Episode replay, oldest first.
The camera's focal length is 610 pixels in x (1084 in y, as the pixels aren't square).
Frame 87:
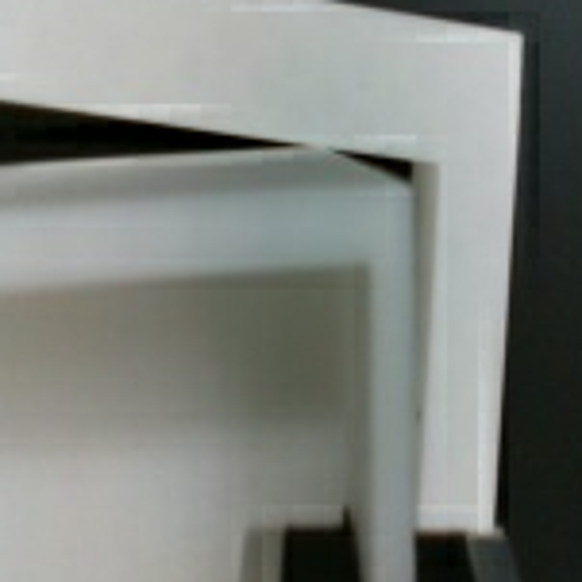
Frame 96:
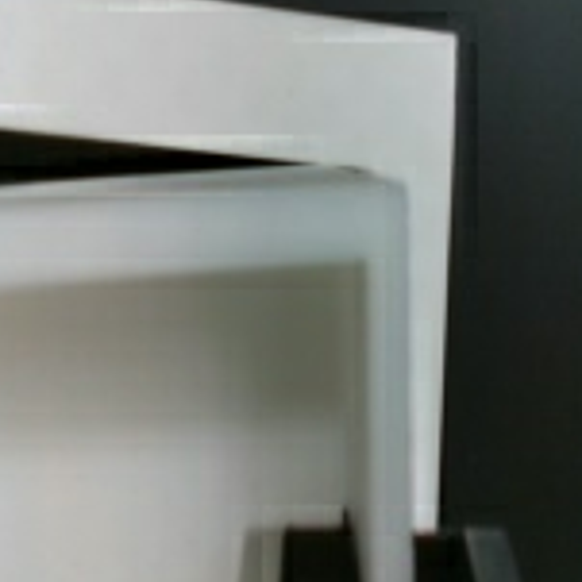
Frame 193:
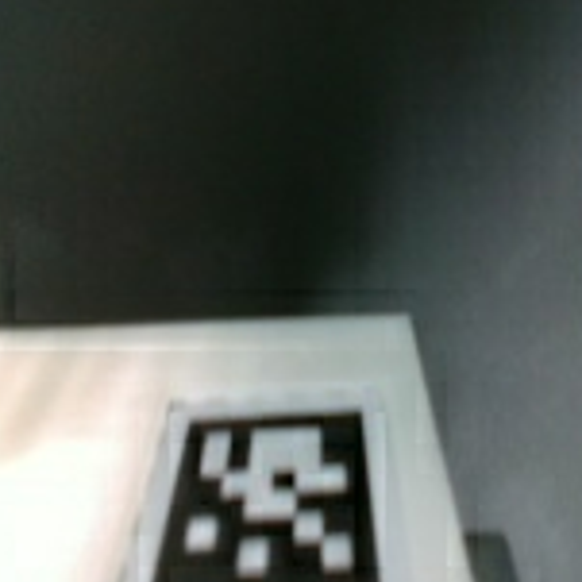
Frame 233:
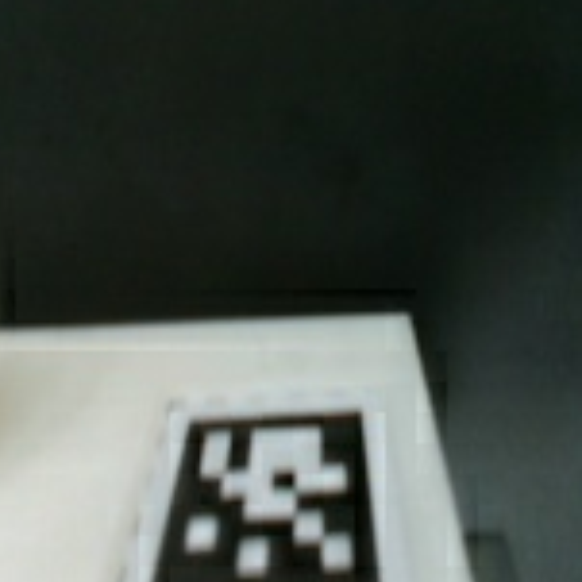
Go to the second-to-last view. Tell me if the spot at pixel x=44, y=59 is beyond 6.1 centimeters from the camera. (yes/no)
Yes.
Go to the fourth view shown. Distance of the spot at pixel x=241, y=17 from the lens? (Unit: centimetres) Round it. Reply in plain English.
Estimated at 9 centimeters.
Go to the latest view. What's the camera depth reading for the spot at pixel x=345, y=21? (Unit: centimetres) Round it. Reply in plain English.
It's about 9 centimeters away.
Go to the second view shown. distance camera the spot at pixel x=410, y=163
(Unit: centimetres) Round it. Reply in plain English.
About 15 centimeters from the camera.
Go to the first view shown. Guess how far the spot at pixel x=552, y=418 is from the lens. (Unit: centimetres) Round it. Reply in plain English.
Estimated at 19 centimeters.
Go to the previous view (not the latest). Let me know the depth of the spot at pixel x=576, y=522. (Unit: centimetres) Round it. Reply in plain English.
Looks like 12 centimeters.
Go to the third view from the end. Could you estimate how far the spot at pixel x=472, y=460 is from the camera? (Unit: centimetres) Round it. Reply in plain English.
Approximately 19 centimeters.
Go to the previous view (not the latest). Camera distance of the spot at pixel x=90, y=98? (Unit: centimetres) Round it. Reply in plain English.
It's about 10 centimeters away.
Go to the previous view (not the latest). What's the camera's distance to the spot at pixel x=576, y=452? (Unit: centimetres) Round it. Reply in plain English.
That's 12 centimeters.
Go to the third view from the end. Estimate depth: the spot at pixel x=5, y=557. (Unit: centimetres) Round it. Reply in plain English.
Its depth is about 10 centimeters.
